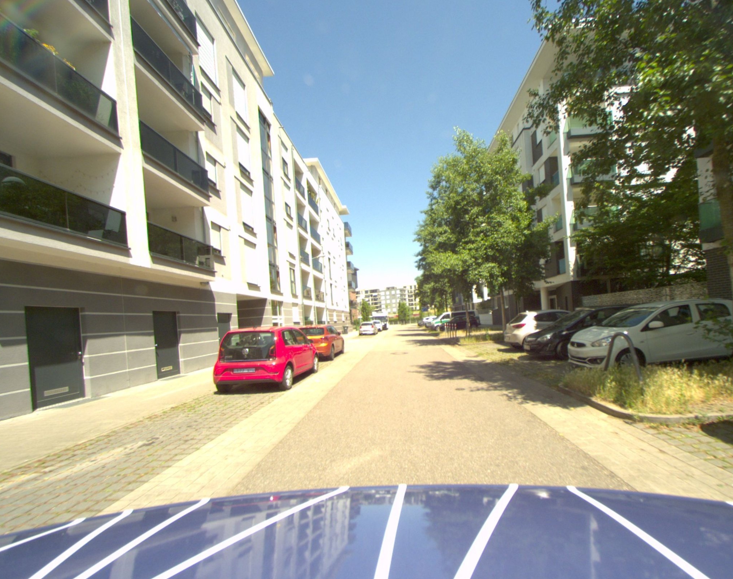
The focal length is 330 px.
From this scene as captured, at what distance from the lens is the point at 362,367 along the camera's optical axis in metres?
11.2

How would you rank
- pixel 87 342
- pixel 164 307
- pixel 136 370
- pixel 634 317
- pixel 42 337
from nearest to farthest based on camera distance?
pixel 634 317 < pixel 42 337 < pixel 87 342 < pixel 136 370 < pixel 164 307

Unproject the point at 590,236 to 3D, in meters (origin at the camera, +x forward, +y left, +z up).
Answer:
(16.06, -11.63, 2.77)

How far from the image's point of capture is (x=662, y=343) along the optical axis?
6.06 m

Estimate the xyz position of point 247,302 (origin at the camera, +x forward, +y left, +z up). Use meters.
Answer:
(19.29, 6.50, -0.84)

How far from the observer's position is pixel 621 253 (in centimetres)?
1492

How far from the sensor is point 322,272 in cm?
3269

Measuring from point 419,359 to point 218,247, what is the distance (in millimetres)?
9597

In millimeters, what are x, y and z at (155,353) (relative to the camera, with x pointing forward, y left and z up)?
(10724, 6358, -2007)

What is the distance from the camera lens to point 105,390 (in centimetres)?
875

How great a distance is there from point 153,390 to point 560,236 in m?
22.3

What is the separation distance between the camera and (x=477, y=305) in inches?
1779

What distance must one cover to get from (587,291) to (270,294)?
1906cm

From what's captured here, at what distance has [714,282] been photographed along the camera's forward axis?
9846 mm

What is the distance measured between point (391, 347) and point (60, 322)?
44.9 ft

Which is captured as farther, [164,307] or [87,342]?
[164,307]

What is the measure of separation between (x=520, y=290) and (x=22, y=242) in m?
16.8

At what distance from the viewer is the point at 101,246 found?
8565 mm

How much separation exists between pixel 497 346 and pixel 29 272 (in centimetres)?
1559

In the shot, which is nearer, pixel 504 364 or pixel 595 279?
pixel 504 364

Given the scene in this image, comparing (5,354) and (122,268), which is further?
(122,268)

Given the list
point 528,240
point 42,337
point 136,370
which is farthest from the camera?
point 528,240

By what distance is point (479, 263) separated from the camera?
51.8 ft
